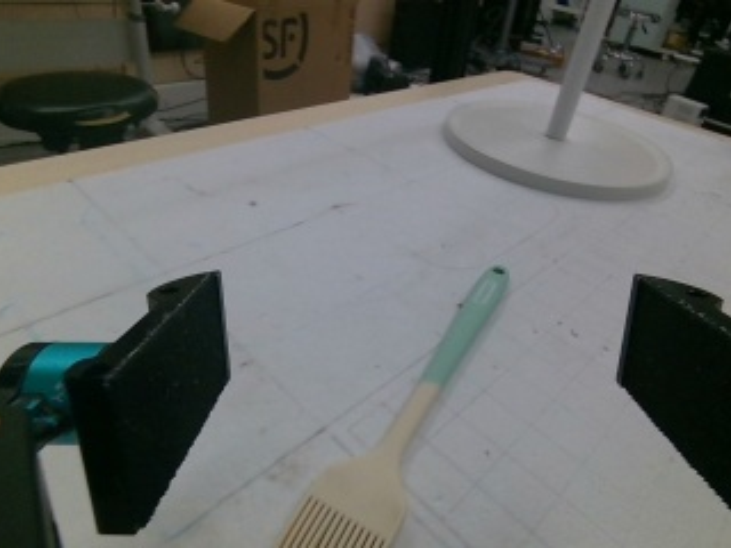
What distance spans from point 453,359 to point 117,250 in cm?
18.8

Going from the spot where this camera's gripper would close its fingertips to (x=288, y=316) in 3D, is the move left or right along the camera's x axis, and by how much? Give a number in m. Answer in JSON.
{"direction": "left", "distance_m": 0.049}

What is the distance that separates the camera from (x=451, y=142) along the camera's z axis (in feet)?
1.454

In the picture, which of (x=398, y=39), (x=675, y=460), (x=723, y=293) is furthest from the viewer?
(x=398, y=39)

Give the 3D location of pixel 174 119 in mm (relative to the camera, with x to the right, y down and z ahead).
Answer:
(-808, -655, 2113)

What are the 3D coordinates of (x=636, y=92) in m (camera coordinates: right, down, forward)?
(1.781, -1.195, 3.206)

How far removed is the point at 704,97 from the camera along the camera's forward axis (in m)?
2.642

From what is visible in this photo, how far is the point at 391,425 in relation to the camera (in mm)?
197

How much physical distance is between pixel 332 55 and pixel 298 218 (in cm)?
173.8

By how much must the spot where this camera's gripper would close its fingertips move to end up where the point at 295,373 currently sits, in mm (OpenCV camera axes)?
(-42, 35, 101)

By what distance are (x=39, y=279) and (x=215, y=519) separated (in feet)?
0.524

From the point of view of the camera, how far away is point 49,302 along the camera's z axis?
0.766ft

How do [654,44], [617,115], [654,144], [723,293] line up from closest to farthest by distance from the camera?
[723,293] → [654,144] → [617,115] → [654,44]

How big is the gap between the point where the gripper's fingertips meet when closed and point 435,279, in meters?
0.168

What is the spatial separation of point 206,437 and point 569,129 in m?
0.448

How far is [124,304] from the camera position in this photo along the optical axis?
0.238m

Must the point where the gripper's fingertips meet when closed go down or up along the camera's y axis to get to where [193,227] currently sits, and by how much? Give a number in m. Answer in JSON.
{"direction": "up", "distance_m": 0.036}

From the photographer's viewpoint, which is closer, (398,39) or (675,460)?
(675,460)

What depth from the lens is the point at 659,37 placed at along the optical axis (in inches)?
144.93

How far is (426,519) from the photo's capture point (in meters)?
0.168

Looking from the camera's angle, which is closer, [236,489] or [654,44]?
[236,489]

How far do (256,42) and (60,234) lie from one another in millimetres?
1493

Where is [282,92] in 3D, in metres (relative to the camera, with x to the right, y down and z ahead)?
(-0.293, -0.640, 1.751)

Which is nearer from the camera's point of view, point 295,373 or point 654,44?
point 295,373

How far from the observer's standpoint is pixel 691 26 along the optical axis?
3595mm

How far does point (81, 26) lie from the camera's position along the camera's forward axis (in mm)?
1613

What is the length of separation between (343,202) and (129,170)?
0.152 meters
